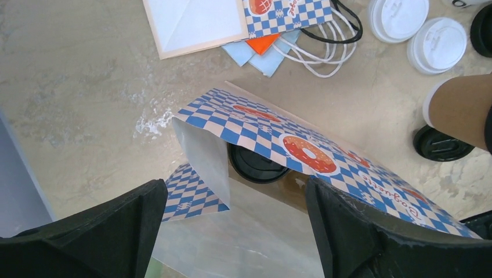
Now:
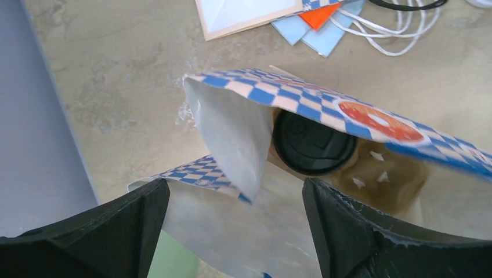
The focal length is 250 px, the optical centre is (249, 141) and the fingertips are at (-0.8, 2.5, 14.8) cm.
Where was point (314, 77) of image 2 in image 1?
[260, 94]
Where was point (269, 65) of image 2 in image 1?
[224, 81]
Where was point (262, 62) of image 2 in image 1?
[214, 80]
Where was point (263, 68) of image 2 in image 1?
[219, 86]
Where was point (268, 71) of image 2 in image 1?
[224, 91]
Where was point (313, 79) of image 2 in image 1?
[260, 94]
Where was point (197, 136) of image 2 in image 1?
[156, 148]
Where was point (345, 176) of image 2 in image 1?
[289, 178]
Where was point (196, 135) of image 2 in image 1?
[155, 147]
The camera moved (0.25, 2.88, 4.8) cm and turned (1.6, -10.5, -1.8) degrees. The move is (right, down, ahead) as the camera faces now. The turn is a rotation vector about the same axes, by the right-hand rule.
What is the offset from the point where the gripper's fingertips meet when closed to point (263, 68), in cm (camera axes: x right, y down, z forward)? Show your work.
Match in image 1: (219, 86)
Lens distortion: small
Corrected for the turn = (219, 86) rotated by (-1.6, 10.5, 1.8) degrees = (267, 93)
Disparity in y = 93 - 68 = 25 px
Pixels from centre = 93 - 141 = -48 px
Depth = (focal length × move down - pixels from centre × move ahead) / disparity = (250 × 2.88 - (-48) × 4.8) / 25 = (720 - (-230.4)) / 25 = 950.4 / 25 = 38.0 cm
Right of the camera = (x - centre x) × depth / focal length = (263 - 249) × 38.0 / 250 = 2.1 cm
Down from the camera = (y - centre y) × depth / focal length = (68 - 141) × 38.0 / 250 = -11.1 cm
Offset = (right, down, depth) - fingertips = (2.1, -11.1, 38.0) - (-0.8, 2.5, 14.8) = (2.9, -13.6, 23.2) cm
Is that point where the fingertips would close? no
